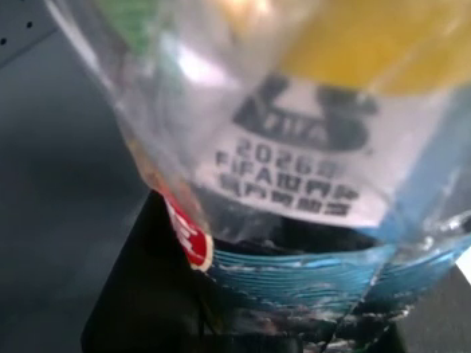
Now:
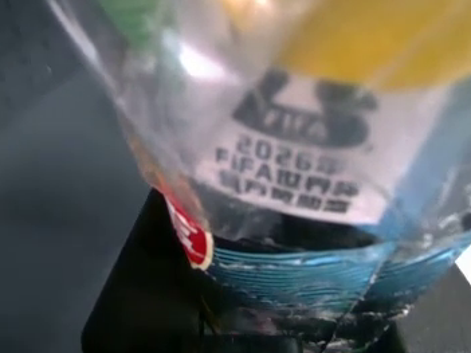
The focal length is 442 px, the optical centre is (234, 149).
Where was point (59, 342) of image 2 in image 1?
[46, 310]
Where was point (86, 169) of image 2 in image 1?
[86, 122]
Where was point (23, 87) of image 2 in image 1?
[20, 29]
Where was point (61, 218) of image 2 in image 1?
[55, 173]
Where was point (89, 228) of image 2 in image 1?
[85, 186]
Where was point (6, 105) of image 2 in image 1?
[0, 47]
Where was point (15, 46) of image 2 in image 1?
out of view
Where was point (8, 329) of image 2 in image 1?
out of view
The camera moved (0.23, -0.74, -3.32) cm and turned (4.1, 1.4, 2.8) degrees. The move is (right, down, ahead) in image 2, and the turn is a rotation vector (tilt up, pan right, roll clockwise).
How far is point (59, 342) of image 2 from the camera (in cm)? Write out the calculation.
Same point in image 1: (46, 310)
Lens distortion: small
Without the rotation = (46, 310) rotated by (-4.1, -1.4, -2.8) degrees = (36, 359)
Parallax in x = 36 − 59 = -23 px
Pixels from centre = 36 − 234 = -198 px
Depth = (focal length × move right − pixels from centre × move ahead) / parallax = (442 × 0.23 − (-198) × (-3.32)) / (-23) = (101.66 − 657.36) / (-23) = -555.7 / (-23) = 24.2 cm
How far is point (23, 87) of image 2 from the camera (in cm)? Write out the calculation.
Same point in image 1: (20, 29)
Lens distortion: small
Without the rotation = (20, 29) rotated by (-4.1, -1.4, -2.8) degrees = (5, 72)
Parallax in x = 5 − 23 = -18 px
Pixels from centre = 5 − 234 = -229 px
Depth = (focal length × move right − pixels from centre × move ahead) / parallax = (442 × 0.23 − (-229) × (-3.32)) / (-18) = (101.66 − 760.28) / (-18) = -658.62 / (-18) = 36.6 cm
